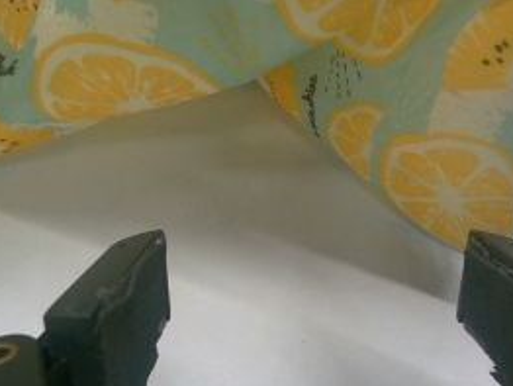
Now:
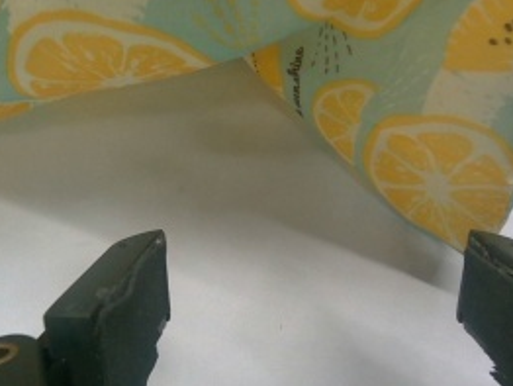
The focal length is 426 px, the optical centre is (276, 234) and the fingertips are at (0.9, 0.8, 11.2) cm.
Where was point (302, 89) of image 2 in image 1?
[317, 113]
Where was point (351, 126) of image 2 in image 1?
[364, 145]
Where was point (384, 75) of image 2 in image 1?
[392, 97]
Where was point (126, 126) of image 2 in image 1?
[151, 151]
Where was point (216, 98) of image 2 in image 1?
[237, 123]
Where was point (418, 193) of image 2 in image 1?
[432, 205]
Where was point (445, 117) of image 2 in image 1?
[449, 133]
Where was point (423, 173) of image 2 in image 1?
[435, 187]
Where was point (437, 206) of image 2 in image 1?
[452, 217]
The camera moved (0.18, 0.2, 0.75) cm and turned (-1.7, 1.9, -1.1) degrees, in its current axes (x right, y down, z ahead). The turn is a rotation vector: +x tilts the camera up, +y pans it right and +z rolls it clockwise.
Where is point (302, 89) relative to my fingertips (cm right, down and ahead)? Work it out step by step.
Same point in image 1: (317, 113)
Lens distortion: small, but there's too little parallax to triangulate reliably
Depth ≈ 14.6 cm
Right of the camera = (x − centre x) × depth ÷ focal length = (302 − 276) × 14.6 ÷ 426 = 0.9 cm
Down from the camera = (y − centre y) × depth ÷ focal length = (89 − 234) × 14.6 ÷ 426 = -5.0 cm
Offset = (right, down, depth) − fingertips = (0.9, -5.0, 14.6) − (0.9, 0.8, 11.2) = (0.0, -5.8, 3.4) cm
Would the fingertips close on that exact spot? no
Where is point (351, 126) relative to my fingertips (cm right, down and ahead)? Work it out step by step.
Same point in image 1: (364, 145)
Lens distortion: small
With the camera's turn undone = (364, 145) rotated by (1.7, -1.9, 1.1) degrees = (352, 134)
Disparity in y = 134 − 126 = 8 px, too small to triangulate
Depth ≈ 13.9 cm
Right of the camera = (x − centre x) × depth ÷ focal length = (351 − 276) × 13.9 ÷ 426 = 2.4 cm
Down from the camera = (y − centre y) × depth ÷ focal length = (126 − 234) × 13.9 ÷ 426 = -3.5 cm
Offset = (right, down, depth) − fingertips = (2.4, -3.5, 13.9) − (0.9, 0.8, 11.2) = (1.5, -4.3, 2.7) cm
Would the fingertips close on that exact spot? no
